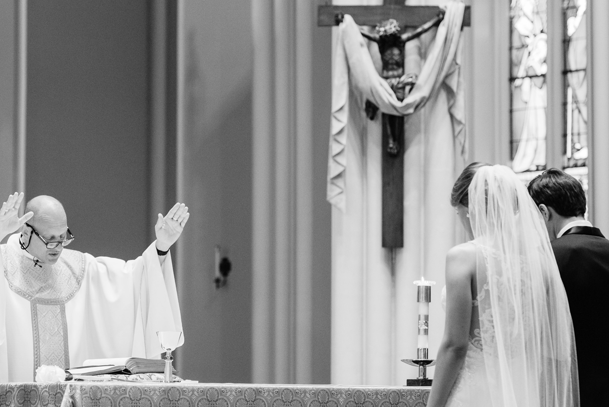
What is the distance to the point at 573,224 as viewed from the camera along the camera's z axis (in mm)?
8209

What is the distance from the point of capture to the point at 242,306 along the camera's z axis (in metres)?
16.8

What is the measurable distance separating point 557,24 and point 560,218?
334 inches

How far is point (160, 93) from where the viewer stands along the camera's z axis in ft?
66.6

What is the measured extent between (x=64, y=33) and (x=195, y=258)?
3112mm

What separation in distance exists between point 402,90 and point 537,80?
2.46 metres

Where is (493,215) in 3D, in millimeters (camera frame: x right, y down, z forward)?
(582, 38, 7797)

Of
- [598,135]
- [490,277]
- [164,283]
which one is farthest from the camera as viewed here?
[598,135]

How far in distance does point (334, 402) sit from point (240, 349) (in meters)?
7.91

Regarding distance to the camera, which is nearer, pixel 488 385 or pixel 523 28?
pixel 488 385

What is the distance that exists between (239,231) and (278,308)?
0.89 m

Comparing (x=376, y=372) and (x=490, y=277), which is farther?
(x=376, y=372)

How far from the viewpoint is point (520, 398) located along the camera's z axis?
767 cm

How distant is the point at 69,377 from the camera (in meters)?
9.57

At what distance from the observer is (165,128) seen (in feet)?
66.4

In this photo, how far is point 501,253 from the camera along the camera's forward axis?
7730mm

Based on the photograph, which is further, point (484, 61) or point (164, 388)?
point (484, 61)

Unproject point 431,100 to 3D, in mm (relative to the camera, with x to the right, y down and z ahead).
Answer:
(741, -598, 14711)

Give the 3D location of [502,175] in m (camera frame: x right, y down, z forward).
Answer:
(0.62, -0.09, 7.87)

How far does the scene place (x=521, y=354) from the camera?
767 centimetres

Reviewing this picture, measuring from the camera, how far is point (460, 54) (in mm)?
14637

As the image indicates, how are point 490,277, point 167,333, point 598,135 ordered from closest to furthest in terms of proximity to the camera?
1. point 490,277
2. point 167,333
3. point 598,135

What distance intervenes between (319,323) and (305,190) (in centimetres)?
88
